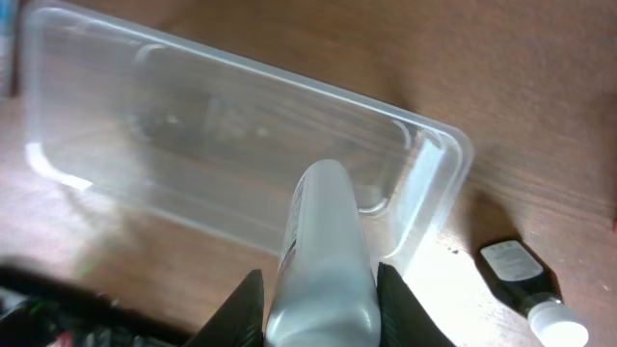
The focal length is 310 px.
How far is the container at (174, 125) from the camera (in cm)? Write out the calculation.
Actual span: about 47.7 cm
Opposite edges: (23, 78), (445, 216)
Apparent span = sqrt((445 - 23)^2 + (216 - 78)^2) = 444 px
Depth = focal length * actual span / apparent span = 310 * 47.7 / 444 = 33.3 cm
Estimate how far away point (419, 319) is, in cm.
6.4
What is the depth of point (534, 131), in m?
0.283
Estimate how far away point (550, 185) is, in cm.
29.6
